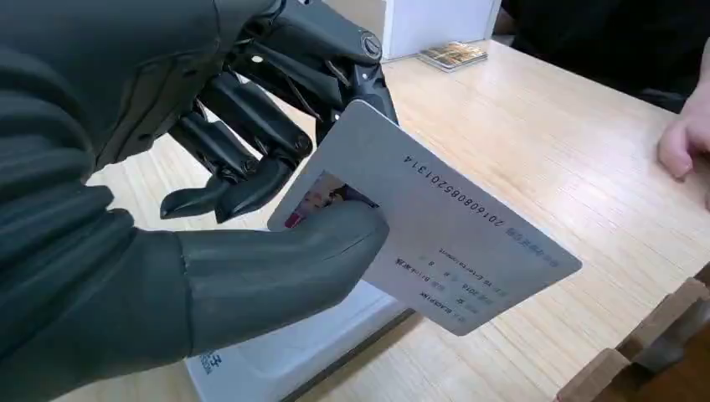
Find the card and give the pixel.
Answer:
[427, 244]

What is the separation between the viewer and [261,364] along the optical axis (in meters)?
0.168

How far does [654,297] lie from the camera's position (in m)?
0.225

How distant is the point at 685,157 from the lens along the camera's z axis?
1.086ft
